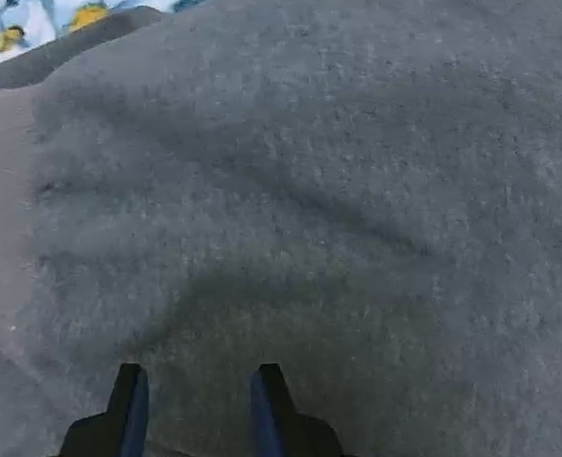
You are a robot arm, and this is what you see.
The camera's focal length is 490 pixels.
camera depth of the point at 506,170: 4.6 in
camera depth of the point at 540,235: 4.6 in
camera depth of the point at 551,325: 4.6 in
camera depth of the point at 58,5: 8.7 in
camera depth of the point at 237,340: 5.4 in
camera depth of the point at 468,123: 4.6 in
